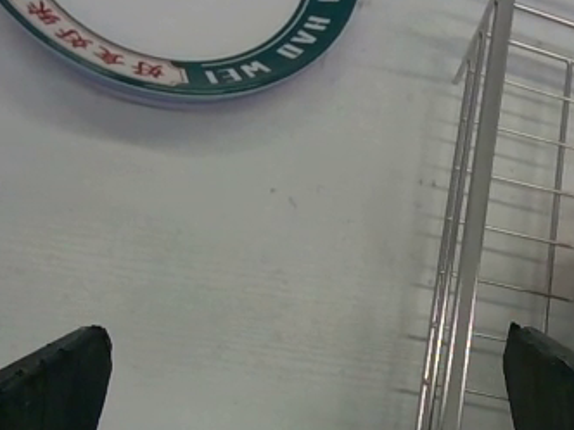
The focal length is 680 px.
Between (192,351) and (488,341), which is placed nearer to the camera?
(192,351)

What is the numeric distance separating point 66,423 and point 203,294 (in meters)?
0.22

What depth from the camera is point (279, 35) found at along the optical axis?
1.172 ft

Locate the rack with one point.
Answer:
(474, 189)

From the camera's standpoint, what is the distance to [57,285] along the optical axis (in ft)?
1.11

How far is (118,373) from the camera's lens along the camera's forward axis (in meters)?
0.33

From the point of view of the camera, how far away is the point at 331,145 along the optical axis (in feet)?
1.26

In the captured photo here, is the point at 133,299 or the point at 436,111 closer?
the point at 133,299

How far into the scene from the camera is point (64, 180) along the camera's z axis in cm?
35.4

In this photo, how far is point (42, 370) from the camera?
119mm

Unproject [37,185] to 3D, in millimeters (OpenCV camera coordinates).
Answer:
(-125, -14, 351)

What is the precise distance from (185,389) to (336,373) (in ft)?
0.25

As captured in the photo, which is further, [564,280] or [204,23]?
[564,280]

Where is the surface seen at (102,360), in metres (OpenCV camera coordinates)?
(-0.041, 0.032, 0.151)

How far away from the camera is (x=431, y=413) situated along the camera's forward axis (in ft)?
1.14

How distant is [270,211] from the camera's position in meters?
0.37

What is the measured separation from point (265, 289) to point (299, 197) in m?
0.06

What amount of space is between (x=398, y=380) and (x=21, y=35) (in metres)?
0.27
